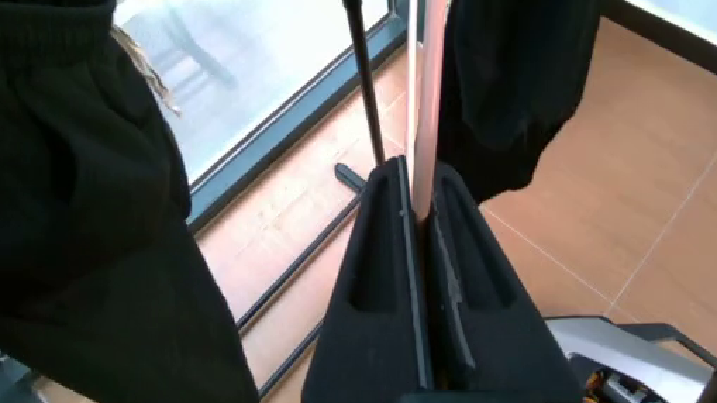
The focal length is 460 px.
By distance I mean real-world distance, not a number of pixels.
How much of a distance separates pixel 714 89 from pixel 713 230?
0.474 m

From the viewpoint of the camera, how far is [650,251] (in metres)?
1.140

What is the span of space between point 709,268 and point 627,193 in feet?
0.859

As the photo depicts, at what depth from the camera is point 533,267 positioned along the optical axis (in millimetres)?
1157

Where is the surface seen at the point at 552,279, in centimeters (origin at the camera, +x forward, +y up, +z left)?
(113.9, -19.7, -49.0)

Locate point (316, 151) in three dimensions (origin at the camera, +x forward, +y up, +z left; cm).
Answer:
(141.0, 15.3, 12.7)

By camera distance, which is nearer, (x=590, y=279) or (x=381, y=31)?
(x=590, y=279)

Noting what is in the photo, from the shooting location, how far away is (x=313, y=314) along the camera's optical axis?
120.5 centimetres

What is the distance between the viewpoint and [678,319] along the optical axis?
1066mm

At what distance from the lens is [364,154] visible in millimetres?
1392

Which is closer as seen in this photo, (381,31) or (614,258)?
(614,258)

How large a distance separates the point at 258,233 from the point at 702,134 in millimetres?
1301

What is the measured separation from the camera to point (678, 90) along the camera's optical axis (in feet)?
4.377

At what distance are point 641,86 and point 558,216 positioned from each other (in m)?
0.530

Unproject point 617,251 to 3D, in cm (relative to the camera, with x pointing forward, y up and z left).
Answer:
(115.1, -12.9, -66.6)

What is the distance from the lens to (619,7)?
143.9cm

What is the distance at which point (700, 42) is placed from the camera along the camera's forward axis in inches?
52.03

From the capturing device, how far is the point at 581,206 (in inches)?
47.70

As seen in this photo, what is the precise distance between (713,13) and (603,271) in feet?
2.826

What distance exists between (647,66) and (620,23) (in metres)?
0.191
